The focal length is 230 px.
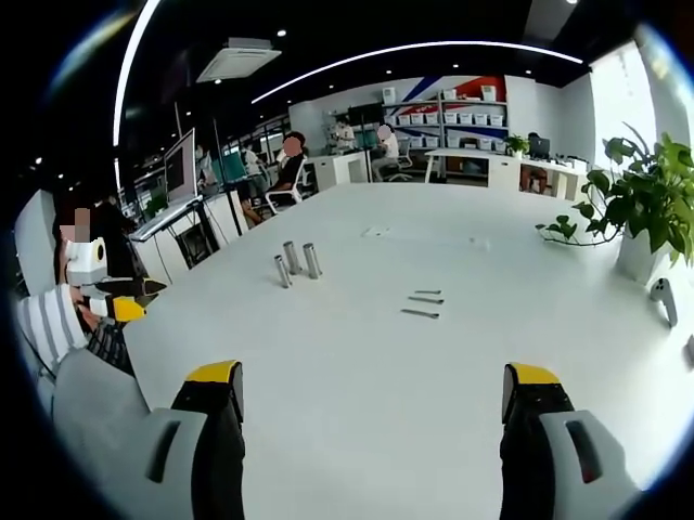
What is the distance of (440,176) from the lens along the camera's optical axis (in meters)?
4.260

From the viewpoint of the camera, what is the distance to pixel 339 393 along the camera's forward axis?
22.0 centimetres

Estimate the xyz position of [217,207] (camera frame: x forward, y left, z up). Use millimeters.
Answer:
(1732, 1292, 527)

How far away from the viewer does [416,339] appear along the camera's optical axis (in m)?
0.272

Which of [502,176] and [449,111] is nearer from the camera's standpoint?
[502,176]

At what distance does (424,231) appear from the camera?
0.538m

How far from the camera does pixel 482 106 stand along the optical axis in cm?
339.4

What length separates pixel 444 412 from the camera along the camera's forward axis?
183mm

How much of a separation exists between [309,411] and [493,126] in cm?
514.7

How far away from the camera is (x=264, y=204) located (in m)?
2.263

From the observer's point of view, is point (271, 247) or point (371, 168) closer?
point (271, 247)

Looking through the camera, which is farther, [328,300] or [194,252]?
[194,252]

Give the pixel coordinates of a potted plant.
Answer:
[639, 211]

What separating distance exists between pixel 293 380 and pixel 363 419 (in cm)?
9.7

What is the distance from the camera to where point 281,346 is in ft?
0.944

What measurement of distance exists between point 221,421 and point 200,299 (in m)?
0.442

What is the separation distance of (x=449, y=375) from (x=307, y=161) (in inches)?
157.96

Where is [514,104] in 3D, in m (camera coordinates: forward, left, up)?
(2.981, -3.082, 3.254)
